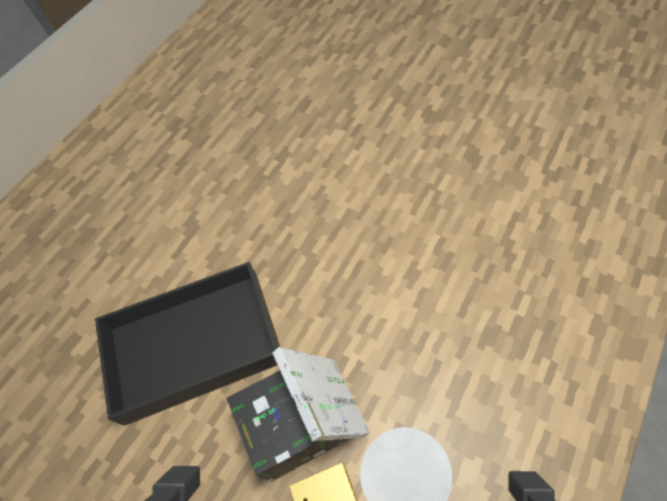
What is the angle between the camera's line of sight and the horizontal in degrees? 58
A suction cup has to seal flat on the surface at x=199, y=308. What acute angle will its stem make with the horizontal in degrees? 90
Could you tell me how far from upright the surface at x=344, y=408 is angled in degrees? 24
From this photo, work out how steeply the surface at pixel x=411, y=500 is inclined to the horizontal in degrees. 0
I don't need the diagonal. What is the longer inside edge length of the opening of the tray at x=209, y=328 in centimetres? 17.8
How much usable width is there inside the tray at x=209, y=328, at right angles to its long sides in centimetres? 11.5
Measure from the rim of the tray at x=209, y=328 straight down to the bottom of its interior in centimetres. 3.0
